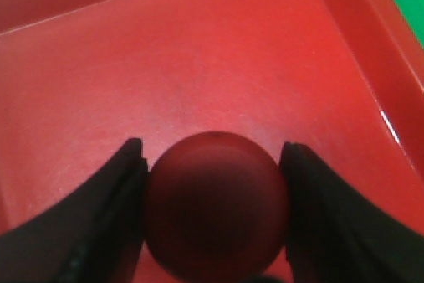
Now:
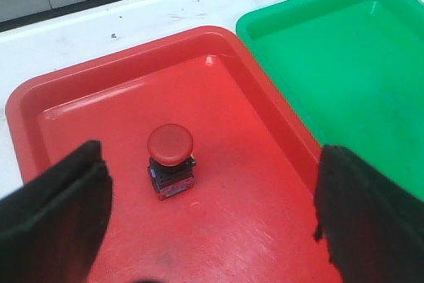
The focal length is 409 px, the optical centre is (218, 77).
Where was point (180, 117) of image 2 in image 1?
[223, 69]
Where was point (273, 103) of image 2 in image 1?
[410, 64]
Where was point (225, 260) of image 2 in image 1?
out of view
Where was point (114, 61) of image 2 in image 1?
out of view
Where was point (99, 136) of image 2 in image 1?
[78, 98]
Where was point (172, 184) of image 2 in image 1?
hidden
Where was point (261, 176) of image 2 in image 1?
hidden
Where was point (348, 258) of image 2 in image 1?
on the gripper
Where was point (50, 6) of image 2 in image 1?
out of view
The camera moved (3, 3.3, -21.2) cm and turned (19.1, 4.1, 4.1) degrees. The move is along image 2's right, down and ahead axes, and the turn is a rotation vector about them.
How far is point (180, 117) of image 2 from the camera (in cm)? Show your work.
Match in image 1: (223, 69)
Lens distortion: small
Corrected for the turn = (223, 69) rotated by (-19.1, -4.1, -4.1) degrees = (197, 211)
Disparity in y = 211 − 117 = 94 px
Pixels from centre = 211 − 77 = 134 px
Depth = (focal length × move down − pixels from centre × move ahead) / disparity = (409 × 3.3 − 134 × (-21.2)) / 94 = (1349.7 − (-2840.8)) / 94 = 4190.5 / 94 = 44.6 cm
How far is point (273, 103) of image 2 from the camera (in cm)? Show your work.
Match in image 1: (410, 64)
Lens distortion: small
Corrected for the turn = (410, 64) rotated by (-19.1, -4.1, -4.1) degrees = (386, 189)
Disparity in x = 386 − 273 = 113 px
Pixels from centre = 386 − 218 = 168 px
Depth = (focal length × move right − pixels from centre × move ahead) / disparity = (409 × 3 − 168 × (-21.2)) / 113 = (1227 − (-3561.6)) / 113 = 4788.6 / 113 = 42.4 cm
